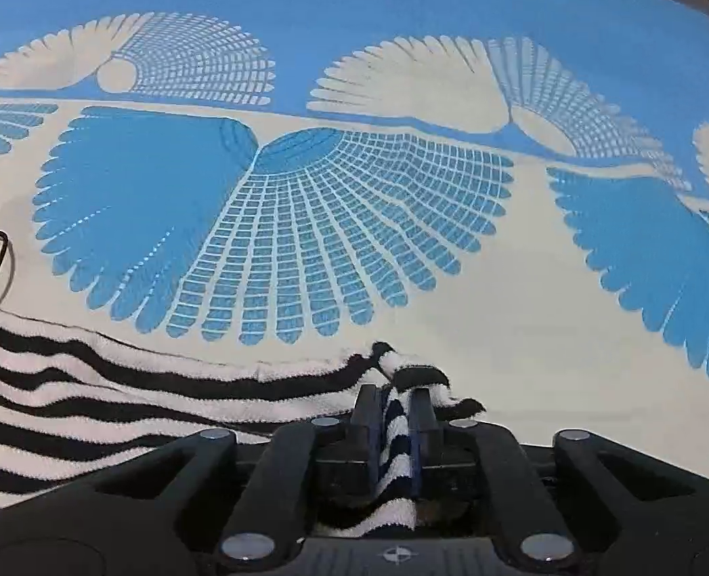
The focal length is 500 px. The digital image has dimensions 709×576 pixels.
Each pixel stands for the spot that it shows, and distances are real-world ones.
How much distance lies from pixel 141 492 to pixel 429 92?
12.05 inches

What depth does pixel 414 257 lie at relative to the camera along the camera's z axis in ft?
0.74

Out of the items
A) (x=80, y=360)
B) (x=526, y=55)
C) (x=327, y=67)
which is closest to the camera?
(x=80, y=360)

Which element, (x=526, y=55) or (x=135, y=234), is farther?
(x=526, y=55)

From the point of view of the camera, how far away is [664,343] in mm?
203

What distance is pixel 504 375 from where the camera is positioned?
18.9 cm

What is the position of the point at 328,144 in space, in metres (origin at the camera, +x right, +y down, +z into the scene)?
(-0.015, -0.079, 0.275)

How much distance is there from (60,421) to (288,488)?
4.28 inches

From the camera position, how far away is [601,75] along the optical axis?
37.6cm

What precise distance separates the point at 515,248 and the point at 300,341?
4.43 inches

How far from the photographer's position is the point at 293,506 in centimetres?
6.9

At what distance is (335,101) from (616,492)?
0.929ft

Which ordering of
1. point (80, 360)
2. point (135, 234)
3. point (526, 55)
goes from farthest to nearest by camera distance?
point (526, 55) > point (135, 234) > point (80, 360)

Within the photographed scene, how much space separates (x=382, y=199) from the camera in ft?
0.81

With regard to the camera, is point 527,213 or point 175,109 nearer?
point 527,213

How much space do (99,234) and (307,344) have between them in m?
0.12

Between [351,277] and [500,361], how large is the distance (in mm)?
71

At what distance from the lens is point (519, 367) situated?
191 millimetres

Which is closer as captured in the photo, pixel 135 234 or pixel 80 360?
pixel 80 360

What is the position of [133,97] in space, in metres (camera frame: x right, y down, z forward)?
(-0.147, -0.124, 0.296)

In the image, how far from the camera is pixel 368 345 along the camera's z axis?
19.2 centimetres

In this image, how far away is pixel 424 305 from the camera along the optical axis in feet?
0.68

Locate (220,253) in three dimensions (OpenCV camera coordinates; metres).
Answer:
(-0.059, -0.015, 0.220)
